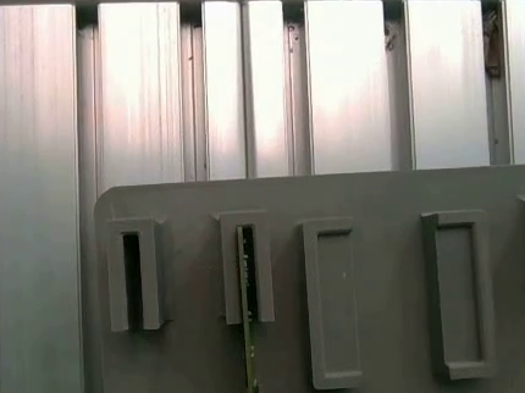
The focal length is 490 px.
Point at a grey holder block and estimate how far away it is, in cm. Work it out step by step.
Position in the image: (460, 299)
Opposite edges: (454, 212), (465, 379)
Apparent size = √((465 − 454)² + (379 − 212)²) = 167 px
Actual size ≈ 5.8 cm
Distance = focal length × actual size / apparent size = 490 × 5.8 / 167 = 17.0 cm
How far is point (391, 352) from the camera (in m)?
0.17
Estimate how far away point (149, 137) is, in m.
0.18
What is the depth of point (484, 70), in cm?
18.8
